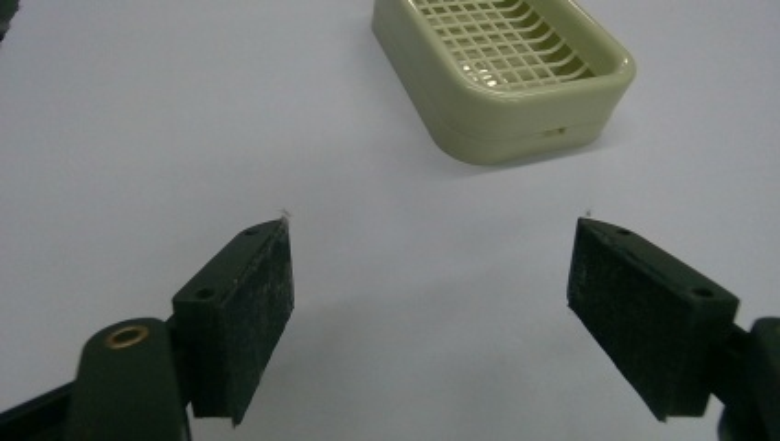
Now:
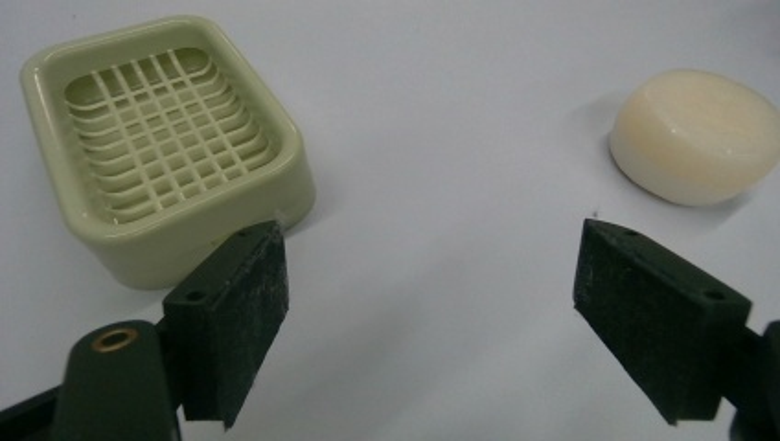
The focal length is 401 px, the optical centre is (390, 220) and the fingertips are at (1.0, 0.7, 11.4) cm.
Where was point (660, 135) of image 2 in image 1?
out of view
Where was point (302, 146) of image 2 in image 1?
[631, 70]
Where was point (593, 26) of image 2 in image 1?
out of view
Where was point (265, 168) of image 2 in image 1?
[591, 80]
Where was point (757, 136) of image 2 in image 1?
out of view
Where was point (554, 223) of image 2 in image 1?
out of view
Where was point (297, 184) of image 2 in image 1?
[607, 105]
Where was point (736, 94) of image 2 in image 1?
out of view
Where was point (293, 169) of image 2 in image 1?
[617, 89]
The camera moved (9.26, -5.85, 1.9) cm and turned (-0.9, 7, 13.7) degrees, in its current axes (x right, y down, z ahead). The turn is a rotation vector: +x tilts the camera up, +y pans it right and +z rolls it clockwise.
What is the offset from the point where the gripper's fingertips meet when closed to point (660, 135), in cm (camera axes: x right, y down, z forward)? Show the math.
Same point in image 1: out of view, so can't triangulate
Depth by eye ≈ 17.5 cm
Right of the camera = (x - centre x) × depth / focal length = (660 - 390) × 17.5 / 401 = 11.8 cm
Down from the camera = (y - centre y) × depth / focal length = (135 - 220) × 17.5 / 401 = -3.7 cm
From the fingertips = (right, down, depth) - fingertips = (11.8, -3.7, 17.5) - (1.0, 0.7, 11.4) = (10.8, -4.4, 6.1) cm
Is that point where the fingertips would close? no
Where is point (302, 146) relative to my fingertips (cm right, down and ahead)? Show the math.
Same point in image 1: (631, 70)
Lens distortion: small
Corrected for the turn = (631, 70) rotated by (0.9, -7, -13.7) degrees = (531, 27)
Disparity in x = 531 - 302 = 229 px
Pixels from centre = 531 - 390 = 141 px
Depth = (focal length × move right - pixels from centre × move ahead) / disparity = (401 × 9.26 - 141 × 1.9) / 229 = (3713.26 - 267.9) / 229 = 3445.36 / 229 = 15.0 cm
Right of the camera = (x - centre x) × depth / focal length = (302 - 390) × 15.0 / 401 = -3.3 cm
Down from the camera = (y - centre y) × depth / focal length = (146 - 220) × 15.0 / 401 = -2.8 cm
From the fingertips = (right, down, depth) - fingertips = (-3.3, -2.8, 15.0) - (1.0, 0.7, 11.4) = (-4.3, -3.5, 3.6) cm
Is that point where the fingertips would close? no
